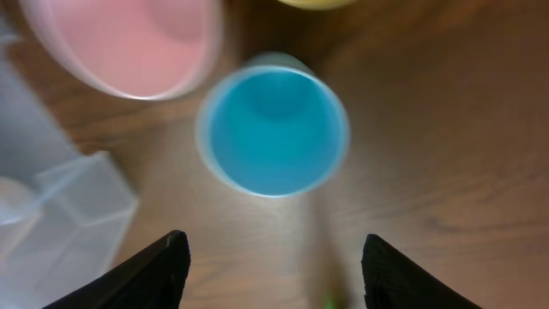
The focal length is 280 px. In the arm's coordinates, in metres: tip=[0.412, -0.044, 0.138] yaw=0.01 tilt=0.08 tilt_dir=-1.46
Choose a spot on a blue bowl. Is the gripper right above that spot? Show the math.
Blue bowl: at (273, 124)
Where the gripper would land: (271, 114)
Offset right in the image ≈ 0.001 m
Offset up in the image ≈ -0.006 m
Image right, in the arm's axes = (cos(yaw), sin(yaw)) = (cos(0.01), sin(0.01)) = (1.000, 0.010)
Image up, in the arm's axes = (-sin(yaw), cos(yaw)) = (-0.010, 1.000)
Move = offset right × image right + offset up × image up = 0.001 × (1.000, 0.010) + (-0.006) × (-0.010, 1.000) = (0.001, -0.006) m
Goal = tip + move = (0.412, -0.044) + (0.001, -0.006) = (0.413, -0.050) m
Length of the move = √(0.001² + (-0.006)²) = 0.006 m
Lined up (within 0.02 m)? 0.006 < 0.02, so yes
